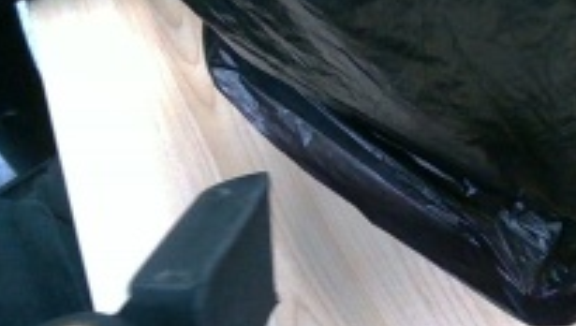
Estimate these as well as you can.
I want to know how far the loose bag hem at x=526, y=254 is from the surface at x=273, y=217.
Somewhere around 7 inches.
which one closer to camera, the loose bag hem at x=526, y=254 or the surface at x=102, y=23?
The closer one is the loose bag hem at x=526, y=254.
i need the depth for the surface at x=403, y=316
It's 11 inches away.
